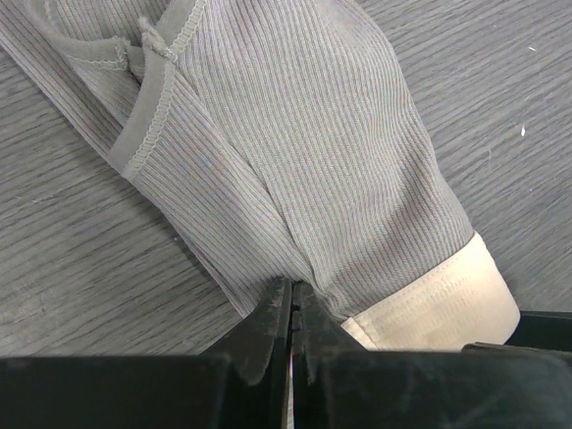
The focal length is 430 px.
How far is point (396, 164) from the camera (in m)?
0.139
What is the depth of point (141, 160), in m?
0.117
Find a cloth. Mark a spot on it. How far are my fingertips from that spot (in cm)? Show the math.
Where the fingertips would meet: pixel (288, 289), depth ≈ 14.9 cm
Cloth: pixel (236, 98), depth ≈ 11.7 cm
Forward = object depth - fingertip depth = 11.7 - 14.9 = -3.2 cm
Right of the fingertips ≈ -1.4 cm
Down from the fingertips ≈ -5.6 cm
Distance = √(forward² + right² + down²) = √((-3.2)² + (-1.4)² + (-5.6)²) = 6.6 cm
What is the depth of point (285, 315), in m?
0.105
